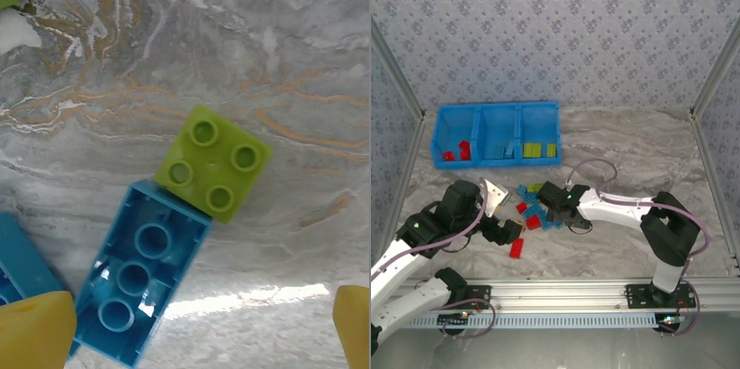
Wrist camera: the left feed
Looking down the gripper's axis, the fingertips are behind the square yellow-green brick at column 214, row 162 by 3.0 cm.
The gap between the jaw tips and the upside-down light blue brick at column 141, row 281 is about 3.1 cm.
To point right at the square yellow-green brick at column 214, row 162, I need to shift 0.4 cm to the right and 3.4 cm up.
